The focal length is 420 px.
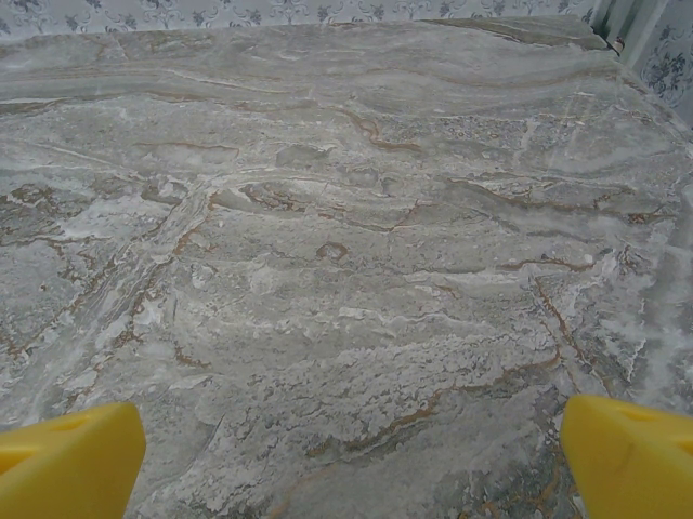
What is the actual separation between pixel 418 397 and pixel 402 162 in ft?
0.464

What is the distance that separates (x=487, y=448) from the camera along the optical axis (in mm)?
150

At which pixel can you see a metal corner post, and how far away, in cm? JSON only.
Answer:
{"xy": [617, 22], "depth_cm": 39.7}

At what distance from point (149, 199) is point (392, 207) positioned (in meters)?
0.133

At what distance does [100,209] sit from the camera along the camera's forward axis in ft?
0.747

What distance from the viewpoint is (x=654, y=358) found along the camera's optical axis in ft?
0.561

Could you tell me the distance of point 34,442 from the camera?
73 mm

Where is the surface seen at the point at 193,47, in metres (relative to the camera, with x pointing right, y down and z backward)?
(-0.128, -0.177, -0.347)

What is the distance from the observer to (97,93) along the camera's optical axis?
303 mm

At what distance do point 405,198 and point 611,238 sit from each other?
4.17 inches

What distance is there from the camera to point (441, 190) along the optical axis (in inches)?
9.25

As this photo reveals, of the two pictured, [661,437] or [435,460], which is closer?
[661,437]

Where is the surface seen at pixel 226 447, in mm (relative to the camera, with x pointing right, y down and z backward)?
(-44, 67, -151)

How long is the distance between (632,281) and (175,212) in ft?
0.754

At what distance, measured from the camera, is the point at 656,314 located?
184 mm

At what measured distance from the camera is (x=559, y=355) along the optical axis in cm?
17.2

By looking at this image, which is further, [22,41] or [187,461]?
[22,41]

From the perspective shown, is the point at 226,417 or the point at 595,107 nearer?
the point at 226,417
